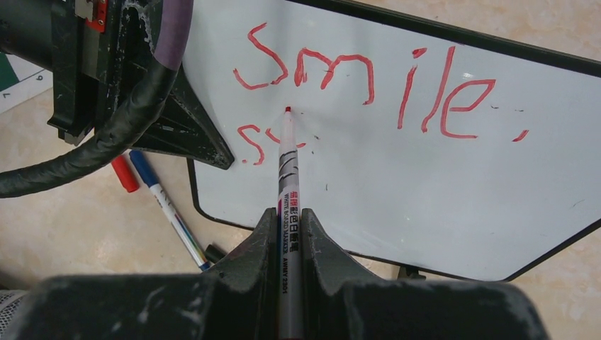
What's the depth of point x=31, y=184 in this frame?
~9.4 centimeters
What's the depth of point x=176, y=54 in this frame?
~8.1 centimeters
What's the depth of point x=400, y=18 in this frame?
~14.4 centimeters
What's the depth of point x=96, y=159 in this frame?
~9.3 centimeters
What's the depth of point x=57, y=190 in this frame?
~31.1 centimeters
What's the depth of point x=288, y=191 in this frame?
~13.8 centimeters
